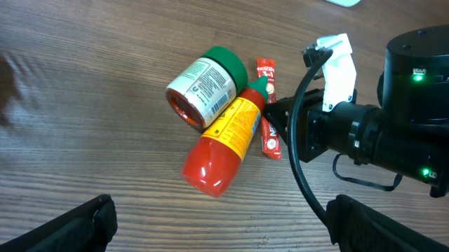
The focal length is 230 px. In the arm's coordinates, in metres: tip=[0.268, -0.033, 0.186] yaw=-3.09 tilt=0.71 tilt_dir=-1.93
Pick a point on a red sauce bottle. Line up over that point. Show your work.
Red sauce bottle: pixel (215, 157)
Where the gripper would land: (170, 181)
Gap right in the picture ≈ 0.041 m
Gap up in the picture ≈ 0.029 m
Picture right, in the arm's axes = (cos(yaw), sin(yaw)) = (cos(-3.09), sin(-3.09)) = (-0.999, -0.052)
Picture up, in the arm's axes = (-sin(yaw), cos(yaw)) = (0.052, -0.999)
Move = gap right × picture right + gap up × picture up = 0.041 × (-0.999, -0.052) + 0.029 × (0.052, -0.999) = (-0.039, -0.031) m
New position = tip + move = (0.268, -0.033) + (-0.039, -0.031) = (0.229, -0.064) m
Distance to move = √((-0.039)² + (-0.031)²) = 0.050 m
Lined up to begin with (within 0.02 m)? 0.050 ≥ 0.02, so no
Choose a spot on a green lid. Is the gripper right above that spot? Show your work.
Green lid: pixel (219, 53)
Where the gripper would land: (170, 181)
Gap right in the picture ≈ 0.041 m
Gap up in the picture ≈ 0.149 m
Picture right, in the arm's axes = (cos(yaw), sin(yaw)) = (cos(-3.09), sin(-3.09)) = (-0.999, -0.052)
Picture up, in the arm's axes = (-sin(yaw), cos(yaw)) = (0.052, -0.999)
Move = gap right × picture right + gap up × picture up = 0.041 × (-0.999, -0.052) + 0.149 × (0.052, -0.999) = (-0.033, -0.151) m
New position = tip + move = (0.268, -0.033) + (-0.033, -0.151) = (0.235, -0.184) m
Distance to move = √((-0.033)² + (-0.151)²) = 0.155 m
Lined up (within 0.02 m)? 0.155 ≥ 0.02, so no
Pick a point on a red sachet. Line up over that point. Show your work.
Red sachet: pixel (265, 63)
Where the gripper would land: (170, 181)
Gap right in the picture ≈ 0.131 m
Gap up in the picture ≈ 0.176 m
Picture right, in the arm's axes = (cos(yaw), sin(yaw)) = (cos(-3.09), sin(-3.09)) = (-0.999, -0.052)
Picture up, in the arm's axes = (-sin(yaw), cos(yaw)) = (0.052, -0.999)
Move = gap right × picture right + gap up × picture up = 0.131 × (-0.999, -0.052) + 0.176 × (0.052, -0.999) = (-0.122, -0.183) m
New position = tip + move = (0.268, -0.033) + (-0.122, -0.183) = (0.146, -0.216) m
Distance to move = √((-0.122)² + (-0.183)²) = 0.220 m
Lined up to begin with (within 0.02 m)? 0.220 ≥ 0.02, so no
